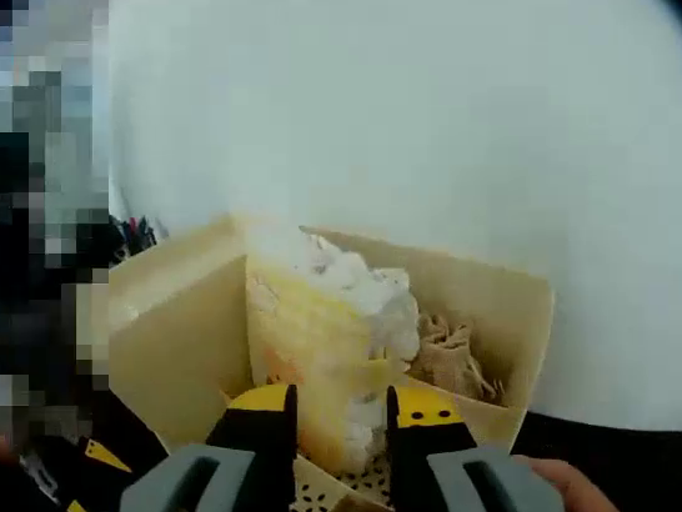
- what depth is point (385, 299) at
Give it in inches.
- I'd say 4.9in.
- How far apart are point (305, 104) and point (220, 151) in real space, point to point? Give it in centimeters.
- roughly 14.8cm
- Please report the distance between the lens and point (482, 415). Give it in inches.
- About 4.3in from the camera.
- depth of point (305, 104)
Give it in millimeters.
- About 186mm from the camera.
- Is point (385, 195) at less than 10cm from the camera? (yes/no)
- no
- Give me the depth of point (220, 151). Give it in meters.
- About 0.277m.
